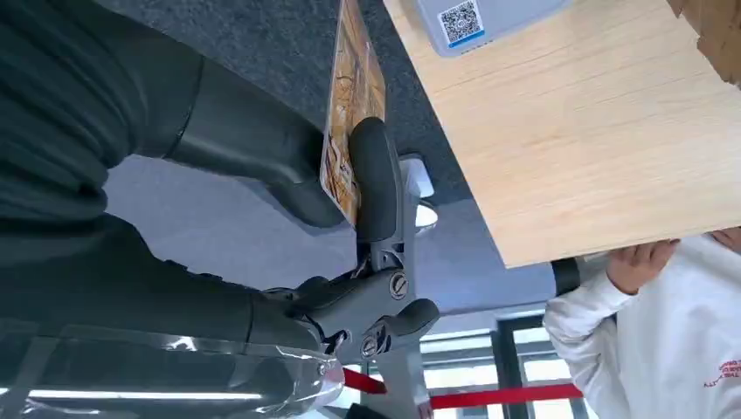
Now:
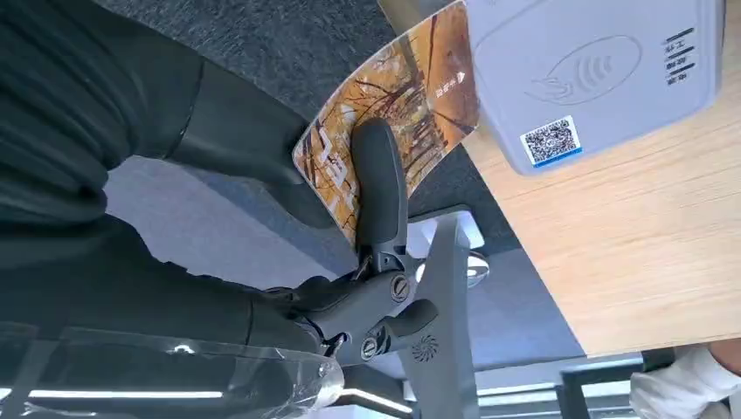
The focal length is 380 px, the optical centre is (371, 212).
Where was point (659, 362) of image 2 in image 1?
[568, 286]
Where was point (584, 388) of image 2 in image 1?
[514, 333]
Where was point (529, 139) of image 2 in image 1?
[445, 18]
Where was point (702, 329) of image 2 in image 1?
[593, 238]
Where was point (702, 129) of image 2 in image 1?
[581, 35]
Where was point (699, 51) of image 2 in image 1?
out of view
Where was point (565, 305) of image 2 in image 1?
[486, 209]
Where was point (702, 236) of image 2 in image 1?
[588, 141]
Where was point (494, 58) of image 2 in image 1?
out of view
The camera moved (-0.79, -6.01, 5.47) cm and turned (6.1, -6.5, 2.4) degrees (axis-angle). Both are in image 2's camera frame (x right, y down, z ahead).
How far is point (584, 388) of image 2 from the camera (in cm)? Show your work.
Same point in image 1: (514, 333)
Lens distortion: small
Without the rotation = (514, 333) rotated by (-6.1, 6.5, -2.4) degrees = (579, 380)
Parallax in y = 380 - 388 = -8 px, too small to triangulate
Depth by eye ~ 332.6 cm
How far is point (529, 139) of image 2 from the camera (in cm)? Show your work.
Same point in image 1: (445, 18)
Lens distortion: small
Without the rotation = (445, 18) rotated by (-6.1, 6.5, -2.4) degrees = (479, 58)
Parallax in y = 58 - 139 = -81 px
Pixels from centre = 58 - 212 = -154 px
Depth = (focal length * move down - pixels from centre * move ahead) / parallax = (380 * (-6.01) - (-154) * 5.47) / (-81) = (-2283.8 - (-842.38)) / (-81) = -1441.42 / (-81) = 17.8 cm
